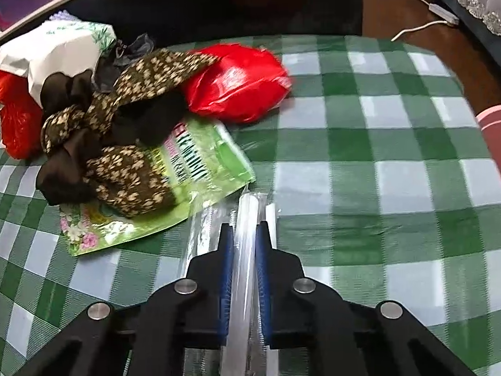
I want to know how far the green snack packet near [198, 160] is from the red plastic bag near [249, 81].
6.0 centimeters.
Can you tell whether the red plastic bag near [249, 81] is broader than 10 centimeters? Yes or no?
No.
For this image, determine the depth of the red plastic bag near [249, 81].
17.6 centimeters.
